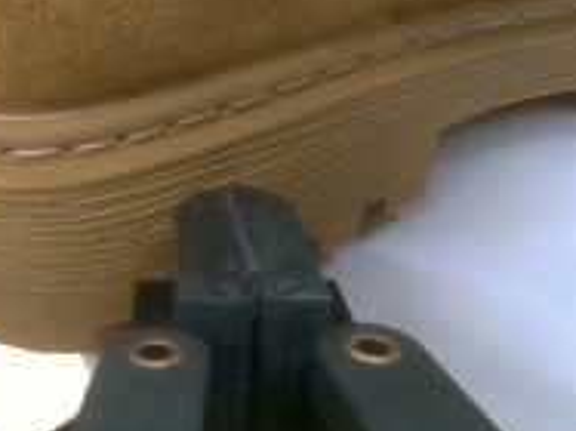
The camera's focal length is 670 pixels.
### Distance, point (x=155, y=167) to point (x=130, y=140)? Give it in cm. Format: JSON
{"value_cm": 0.8}

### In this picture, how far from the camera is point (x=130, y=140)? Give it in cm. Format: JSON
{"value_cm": 11.2}

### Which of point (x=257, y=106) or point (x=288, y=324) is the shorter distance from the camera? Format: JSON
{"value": "point (x=288, y=324)"}

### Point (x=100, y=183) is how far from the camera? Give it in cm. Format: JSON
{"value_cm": 11.2}

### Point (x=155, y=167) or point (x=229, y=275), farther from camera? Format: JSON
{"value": "point (x=155, y=167)"}

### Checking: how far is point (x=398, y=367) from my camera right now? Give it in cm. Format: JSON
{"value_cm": 7.2}

